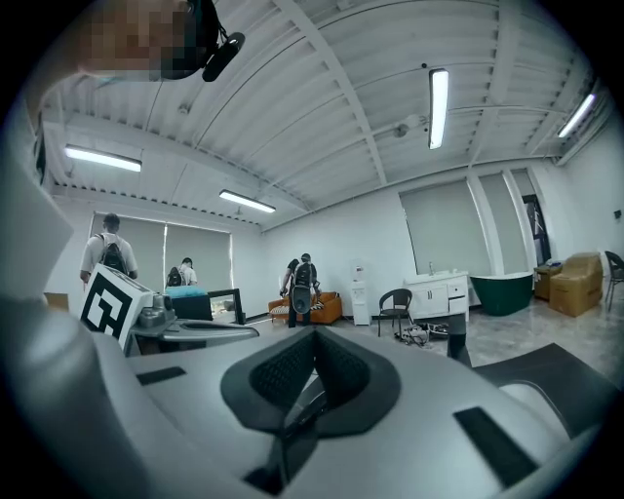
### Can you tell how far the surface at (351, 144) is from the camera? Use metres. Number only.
1.9

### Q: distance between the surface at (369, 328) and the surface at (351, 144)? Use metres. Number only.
3.1

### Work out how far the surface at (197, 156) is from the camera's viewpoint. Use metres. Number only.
1.5

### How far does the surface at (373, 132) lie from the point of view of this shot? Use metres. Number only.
1.5

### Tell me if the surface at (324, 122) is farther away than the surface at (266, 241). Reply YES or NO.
NO

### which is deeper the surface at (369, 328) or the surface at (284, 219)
surface at (284, 219)

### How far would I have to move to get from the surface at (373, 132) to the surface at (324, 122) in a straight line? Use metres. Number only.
0.6

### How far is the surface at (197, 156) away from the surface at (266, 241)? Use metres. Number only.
3.3

